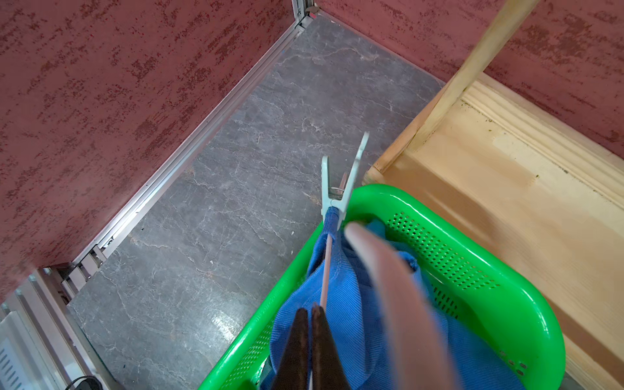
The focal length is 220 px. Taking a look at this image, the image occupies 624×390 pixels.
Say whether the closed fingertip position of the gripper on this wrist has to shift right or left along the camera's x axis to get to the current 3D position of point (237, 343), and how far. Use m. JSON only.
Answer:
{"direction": "left", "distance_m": 0.080}

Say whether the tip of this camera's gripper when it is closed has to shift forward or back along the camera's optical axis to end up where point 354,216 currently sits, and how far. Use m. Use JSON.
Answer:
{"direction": "forward", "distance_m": 0.205}

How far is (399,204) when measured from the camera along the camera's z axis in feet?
0.882

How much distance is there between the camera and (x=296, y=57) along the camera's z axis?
448 millimetres

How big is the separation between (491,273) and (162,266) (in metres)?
0.476

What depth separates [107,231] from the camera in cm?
43.4

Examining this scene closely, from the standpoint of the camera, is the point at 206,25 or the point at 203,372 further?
the point at 206,25

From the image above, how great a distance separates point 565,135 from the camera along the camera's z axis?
0.304 metres

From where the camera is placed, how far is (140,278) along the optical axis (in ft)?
1.232

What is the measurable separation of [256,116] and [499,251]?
45.3 cm

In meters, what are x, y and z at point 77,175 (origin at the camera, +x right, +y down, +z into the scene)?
(-0.383, -0.028, 0.361)

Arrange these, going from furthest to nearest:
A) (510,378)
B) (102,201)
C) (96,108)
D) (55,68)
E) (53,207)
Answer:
(102,201), (53,207), (96,108), (55,68), (510,378)

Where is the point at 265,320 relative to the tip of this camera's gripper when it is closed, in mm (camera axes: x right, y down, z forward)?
(-51, 84, 153)

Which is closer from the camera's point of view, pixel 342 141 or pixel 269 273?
pixel 269 273

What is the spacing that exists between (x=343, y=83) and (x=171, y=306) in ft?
1.563

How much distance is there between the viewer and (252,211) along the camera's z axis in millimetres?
382

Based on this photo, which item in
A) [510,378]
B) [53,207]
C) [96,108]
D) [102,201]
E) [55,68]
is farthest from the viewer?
[102,201]

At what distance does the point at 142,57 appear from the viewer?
1.096 ft

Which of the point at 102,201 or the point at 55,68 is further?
the point at 102,201

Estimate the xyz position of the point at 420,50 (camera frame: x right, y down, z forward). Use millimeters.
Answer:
(206, -247, 406)

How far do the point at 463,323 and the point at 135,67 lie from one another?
596mm

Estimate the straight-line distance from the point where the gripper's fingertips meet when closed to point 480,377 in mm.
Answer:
265

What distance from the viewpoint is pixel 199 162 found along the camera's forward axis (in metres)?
0.415

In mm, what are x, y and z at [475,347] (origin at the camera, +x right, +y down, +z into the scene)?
(193, 168, 255)

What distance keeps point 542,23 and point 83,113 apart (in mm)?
626

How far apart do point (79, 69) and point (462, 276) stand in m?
0.562

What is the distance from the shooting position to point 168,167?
0.450 meters
